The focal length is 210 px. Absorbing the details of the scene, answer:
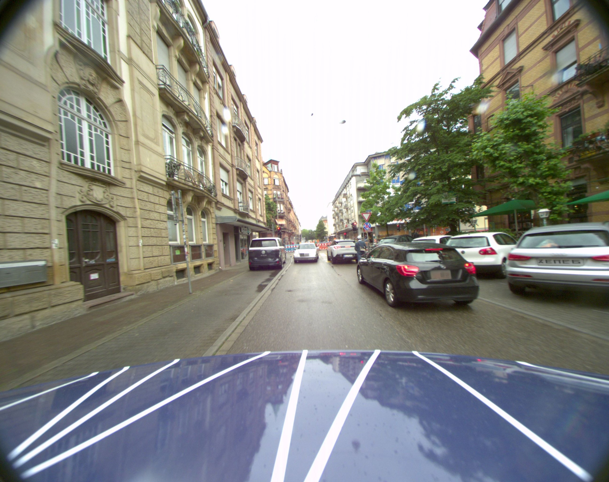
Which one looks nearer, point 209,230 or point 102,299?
point 102,299

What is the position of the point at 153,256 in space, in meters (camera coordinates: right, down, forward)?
(-5.52, 0.48, 7.74)

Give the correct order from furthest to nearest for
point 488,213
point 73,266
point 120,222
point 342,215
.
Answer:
point 342,215, point 488,213, point 120,222, point 73,266

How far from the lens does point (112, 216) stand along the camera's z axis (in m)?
6.39

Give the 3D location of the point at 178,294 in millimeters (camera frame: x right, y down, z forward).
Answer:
(-4560, 1814, 7666)

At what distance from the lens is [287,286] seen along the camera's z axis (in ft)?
26.7

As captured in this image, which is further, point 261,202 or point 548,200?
point 261,202

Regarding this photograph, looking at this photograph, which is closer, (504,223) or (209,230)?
(209,230)

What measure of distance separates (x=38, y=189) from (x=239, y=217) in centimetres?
1328

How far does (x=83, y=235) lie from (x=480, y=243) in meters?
11.7

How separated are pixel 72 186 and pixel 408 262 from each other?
8.20 m

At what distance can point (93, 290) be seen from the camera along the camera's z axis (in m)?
5.91

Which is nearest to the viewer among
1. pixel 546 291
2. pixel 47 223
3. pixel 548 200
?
pixel 546 291

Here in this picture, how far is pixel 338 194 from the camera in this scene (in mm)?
65981

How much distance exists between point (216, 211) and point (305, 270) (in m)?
6.65

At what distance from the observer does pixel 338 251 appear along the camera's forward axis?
13445 millimetres

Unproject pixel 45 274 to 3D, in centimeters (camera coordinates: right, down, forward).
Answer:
(-553, 65, 454)

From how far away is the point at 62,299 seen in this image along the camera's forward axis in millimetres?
4739

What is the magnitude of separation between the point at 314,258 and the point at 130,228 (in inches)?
437

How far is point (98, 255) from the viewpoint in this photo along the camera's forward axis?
6.09 m

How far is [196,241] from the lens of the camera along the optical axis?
11.1m

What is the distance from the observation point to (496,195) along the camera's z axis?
16099mm

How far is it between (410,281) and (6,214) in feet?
25.7
